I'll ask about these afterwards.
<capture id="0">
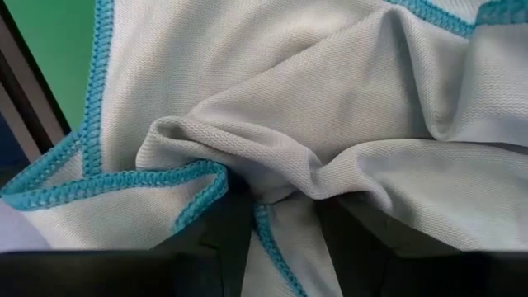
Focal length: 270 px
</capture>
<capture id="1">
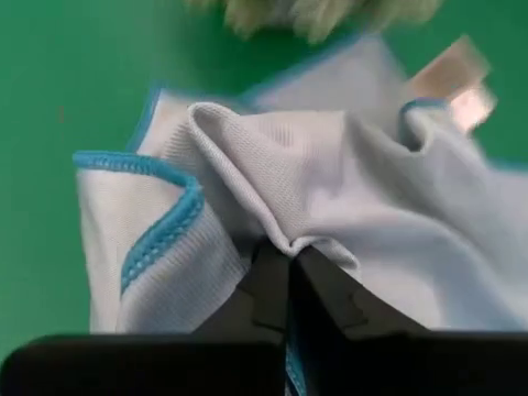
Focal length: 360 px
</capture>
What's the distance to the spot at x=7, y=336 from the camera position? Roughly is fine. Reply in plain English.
The camera sees the spot at x=7, y=336 at a depth of 192 mm.
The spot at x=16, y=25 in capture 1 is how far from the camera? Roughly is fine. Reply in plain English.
By my estimate, the spot at x=16, y=25 in capture 1 is 206 mm from the camera.
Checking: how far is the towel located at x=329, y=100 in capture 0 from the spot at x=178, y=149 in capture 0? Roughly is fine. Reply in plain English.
Measured point to point, the towel located at x=329, y=100 in capture 0 and the spot at x=178, y=149 in capture 0 are 51 mm apart.
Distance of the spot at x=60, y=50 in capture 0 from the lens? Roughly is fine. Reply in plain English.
The depth of the spot at x=60, y=50 in capture 0 is 92 mm.
